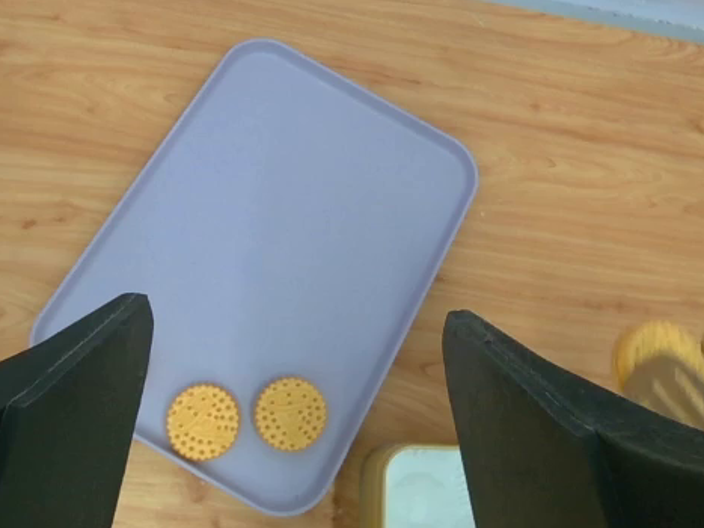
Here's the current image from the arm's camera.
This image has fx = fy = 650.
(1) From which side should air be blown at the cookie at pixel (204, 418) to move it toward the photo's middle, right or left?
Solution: Left
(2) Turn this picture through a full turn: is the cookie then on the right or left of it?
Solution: Left
